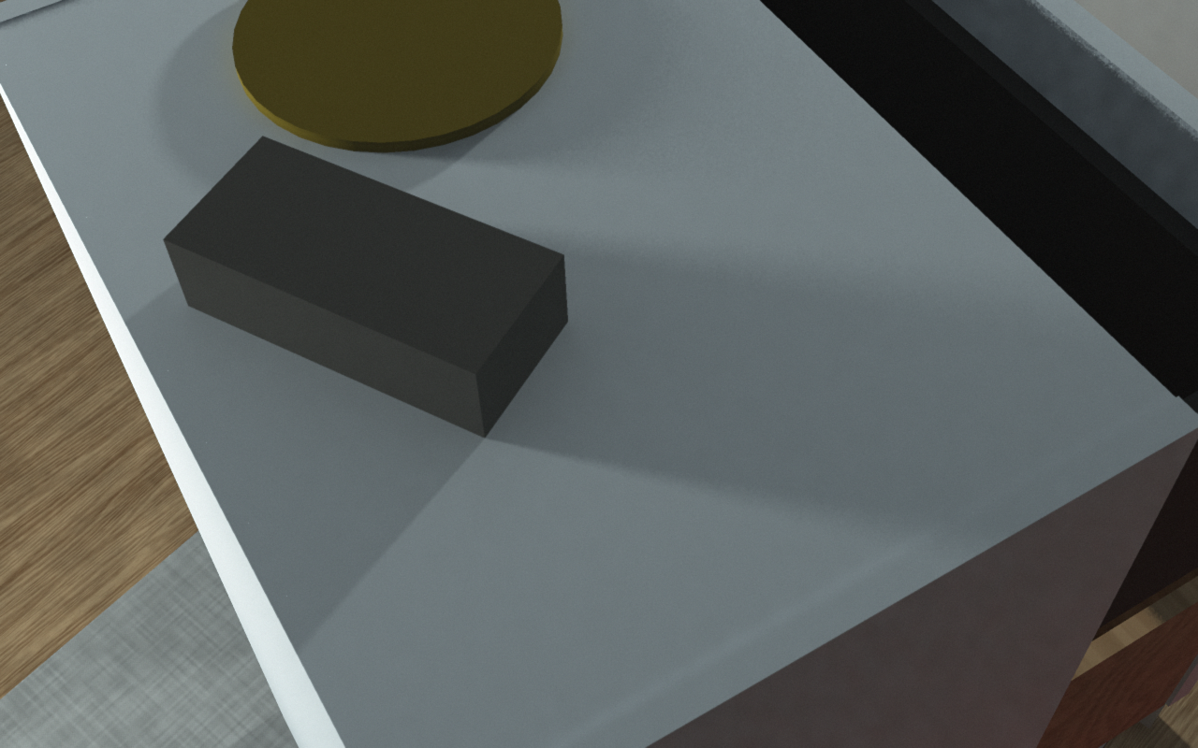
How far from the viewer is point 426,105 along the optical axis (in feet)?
1.39

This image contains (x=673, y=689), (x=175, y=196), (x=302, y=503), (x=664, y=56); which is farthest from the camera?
(x=664, y=56)

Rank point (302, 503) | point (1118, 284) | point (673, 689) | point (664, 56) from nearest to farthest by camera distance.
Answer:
1. point (673, 689)
2. point (302, 503)
3. point (664, 56)
4. point (1118, 284)

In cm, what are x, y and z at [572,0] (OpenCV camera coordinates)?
(-0.8, -11.5, 45.7)

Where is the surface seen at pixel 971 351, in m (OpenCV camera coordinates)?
(0.093, -0.006, 0.371)

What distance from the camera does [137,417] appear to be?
1931 mm

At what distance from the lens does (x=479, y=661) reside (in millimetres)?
322

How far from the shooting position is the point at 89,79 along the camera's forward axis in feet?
1.44

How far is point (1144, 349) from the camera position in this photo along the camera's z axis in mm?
482

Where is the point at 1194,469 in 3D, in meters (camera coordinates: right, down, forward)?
(0.174, 0.028, 0.434)

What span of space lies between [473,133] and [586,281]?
0.06 m

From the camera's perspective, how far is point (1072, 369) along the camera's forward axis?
366 mm

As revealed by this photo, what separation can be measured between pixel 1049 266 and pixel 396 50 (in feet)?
0.76

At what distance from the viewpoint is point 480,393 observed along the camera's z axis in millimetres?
344

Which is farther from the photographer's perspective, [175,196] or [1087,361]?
[175,196]

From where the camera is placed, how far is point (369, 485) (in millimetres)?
350

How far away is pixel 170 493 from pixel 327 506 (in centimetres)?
158.9

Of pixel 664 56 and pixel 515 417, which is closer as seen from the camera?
pixel 515 417

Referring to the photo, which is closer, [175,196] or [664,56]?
[175,196]

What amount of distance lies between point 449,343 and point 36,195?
2.02m

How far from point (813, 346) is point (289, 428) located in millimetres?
131

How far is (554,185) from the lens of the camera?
40.9cm

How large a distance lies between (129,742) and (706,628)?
0.62 m
